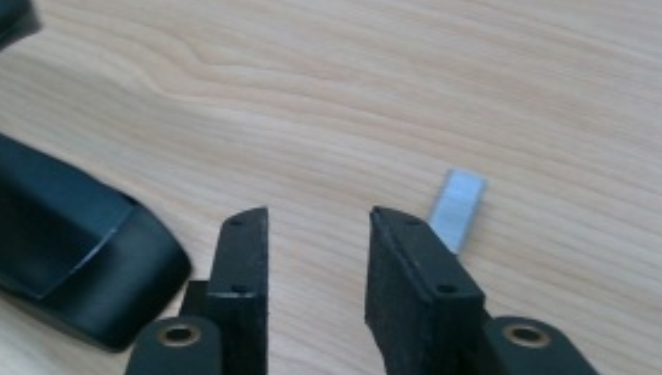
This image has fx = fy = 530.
> What is the distance between the camera and the spot at pixel <211, 151>, in millimeters? Number only.
208
> The spot at pixel <356, 206> and the spot at pixel <204, 354>: which one is nearer to the camera?
spot at pixel <204, 354>
> camera to the spot at pixel <303, 146> distance pls
(Unit: millimeters) Number only.
210
